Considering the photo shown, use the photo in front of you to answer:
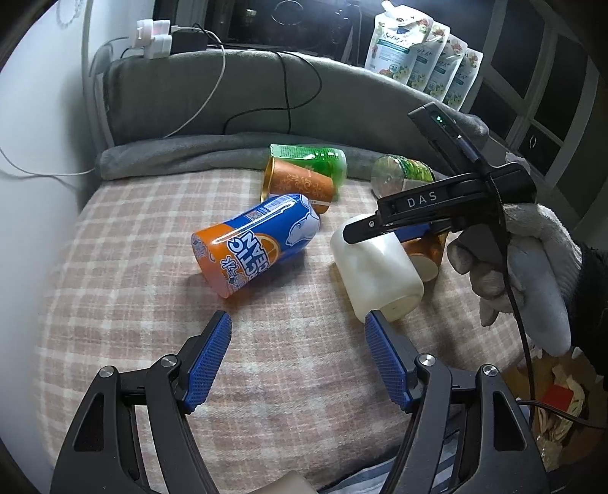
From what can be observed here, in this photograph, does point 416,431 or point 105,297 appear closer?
point 416,431

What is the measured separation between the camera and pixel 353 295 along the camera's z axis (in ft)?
0.660

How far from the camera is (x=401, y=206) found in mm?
147

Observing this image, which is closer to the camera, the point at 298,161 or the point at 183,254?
the point at 183,254

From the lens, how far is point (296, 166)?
0.276 metres

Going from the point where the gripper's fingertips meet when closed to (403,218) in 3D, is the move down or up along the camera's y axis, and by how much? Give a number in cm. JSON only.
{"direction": "up", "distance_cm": 5.7}

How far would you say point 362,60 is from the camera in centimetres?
41.9

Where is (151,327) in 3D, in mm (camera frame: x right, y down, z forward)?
(-134, 68, 173)

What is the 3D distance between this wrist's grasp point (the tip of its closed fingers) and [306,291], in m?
0.106

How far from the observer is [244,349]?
184 millimetres

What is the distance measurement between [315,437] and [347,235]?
177mm

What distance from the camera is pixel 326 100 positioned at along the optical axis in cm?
32.5

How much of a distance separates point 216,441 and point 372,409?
0.133m

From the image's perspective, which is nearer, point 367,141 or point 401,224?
point 401,224

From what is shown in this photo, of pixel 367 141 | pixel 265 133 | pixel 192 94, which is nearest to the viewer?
pixel 192 94

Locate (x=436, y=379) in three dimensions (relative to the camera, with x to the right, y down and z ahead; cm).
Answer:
(4.7, 4.4, 6.3)

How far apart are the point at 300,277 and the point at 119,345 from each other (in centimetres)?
19.7

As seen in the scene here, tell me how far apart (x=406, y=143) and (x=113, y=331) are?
0.550 m

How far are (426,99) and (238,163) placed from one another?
0.377m

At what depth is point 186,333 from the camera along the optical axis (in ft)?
0.589

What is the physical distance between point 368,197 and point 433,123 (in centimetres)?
23.2

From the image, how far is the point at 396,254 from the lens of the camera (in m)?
0.196

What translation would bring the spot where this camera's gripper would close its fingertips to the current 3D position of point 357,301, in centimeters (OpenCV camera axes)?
(5.0, 0.7, 6.6)

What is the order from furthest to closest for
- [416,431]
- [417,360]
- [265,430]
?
1. [265,430]
2. [417,360]
3. [416,431]

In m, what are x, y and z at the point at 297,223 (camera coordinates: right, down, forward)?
(-0.002, -0.028, 0.219)

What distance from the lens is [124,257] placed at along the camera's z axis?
0.212 metres

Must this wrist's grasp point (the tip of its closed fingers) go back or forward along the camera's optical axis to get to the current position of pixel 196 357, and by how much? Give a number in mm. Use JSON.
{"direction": "back", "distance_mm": 52}
